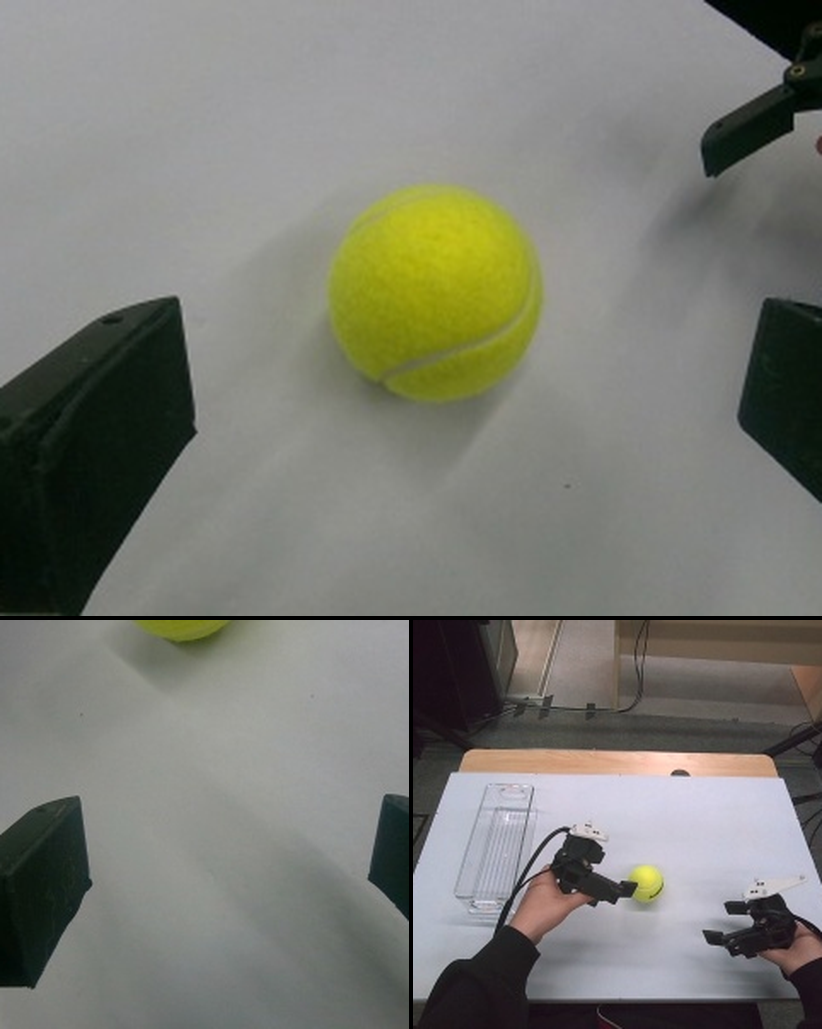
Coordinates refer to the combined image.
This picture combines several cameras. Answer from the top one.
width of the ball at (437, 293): 2.4 in.
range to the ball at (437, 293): 5.7 in.
